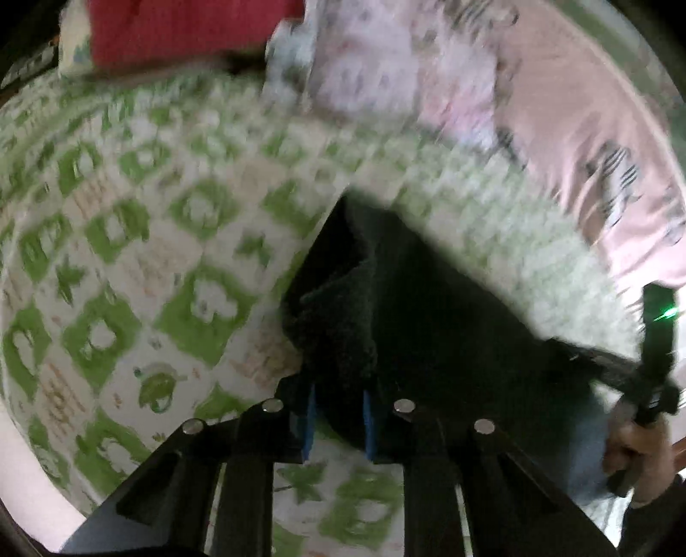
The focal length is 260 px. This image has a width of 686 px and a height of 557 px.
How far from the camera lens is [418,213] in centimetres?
22.7

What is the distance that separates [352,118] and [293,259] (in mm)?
222

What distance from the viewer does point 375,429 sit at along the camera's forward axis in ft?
0.23

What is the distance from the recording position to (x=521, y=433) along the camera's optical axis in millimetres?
144

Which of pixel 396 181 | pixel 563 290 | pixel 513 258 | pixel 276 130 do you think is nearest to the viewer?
pixel 276 130

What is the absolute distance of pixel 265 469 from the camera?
52 mm

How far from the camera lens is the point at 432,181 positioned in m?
0.27

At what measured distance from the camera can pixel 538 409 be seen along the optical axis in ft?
0.53

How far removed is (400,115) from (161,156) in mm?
278

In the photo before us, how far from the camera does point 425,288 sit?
181 mm

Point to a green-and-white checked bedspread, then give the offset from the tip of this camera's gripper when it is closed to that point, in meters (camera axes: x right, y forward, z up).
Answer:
(129, 240), offset (-0.118, -0.016, 0.062)

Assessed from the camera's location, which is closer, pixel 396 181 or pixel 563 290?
pixel 396 181

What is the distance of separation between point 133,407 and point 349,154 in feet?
0.84

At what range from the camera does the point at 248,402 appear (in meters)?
0.11

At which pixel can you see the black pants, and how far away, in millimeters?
(429, 309), 173 millimeters

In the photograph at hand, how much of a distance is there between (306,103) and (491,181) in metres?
0.30

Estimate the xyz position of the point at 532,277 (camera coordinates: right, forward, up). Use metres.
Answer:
(0.249, 0.270, 0.014)

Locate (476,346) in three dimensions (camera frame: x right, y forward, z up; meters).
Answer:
(0.103, 0.172, -0.043)

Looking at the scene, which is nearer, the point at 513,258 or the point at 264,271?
the point at 264,271
